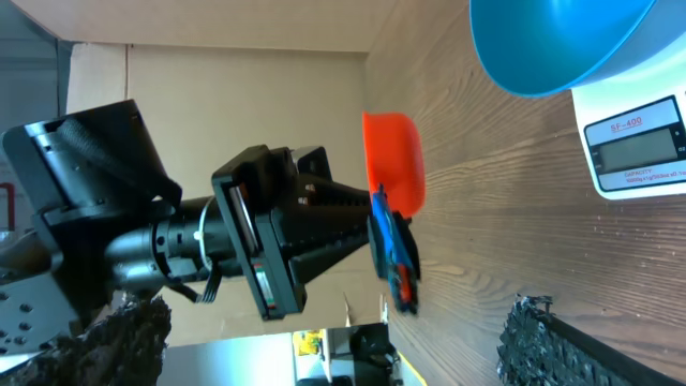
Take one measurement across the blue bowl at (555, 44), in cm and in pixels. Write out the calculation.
Real size ~ 12.1 cm
Opposite edges: (476, 48), (661, 48)
Size in the image = 661 - 476 = 185 px
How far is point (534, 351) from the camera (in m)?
0.08
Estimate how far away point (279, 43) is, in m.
0.83
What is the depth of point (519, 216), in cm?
40.1
